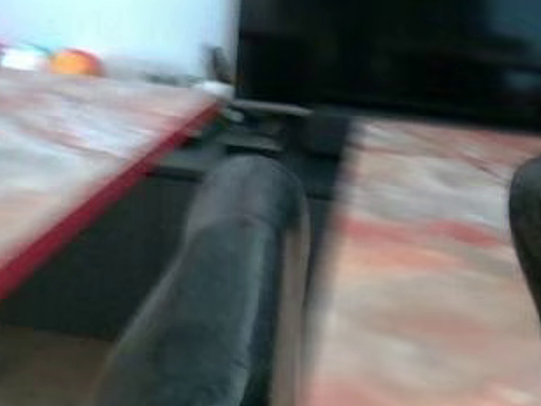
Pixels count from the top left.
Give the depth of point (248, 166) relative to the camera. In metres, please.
0.099 metres
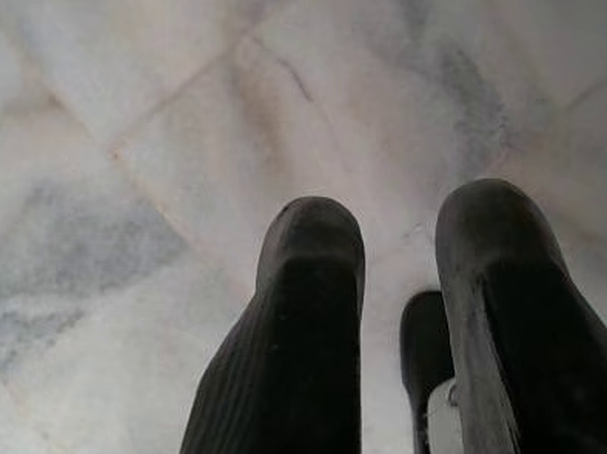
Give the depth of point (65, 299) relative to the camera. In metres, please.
0.695 metres
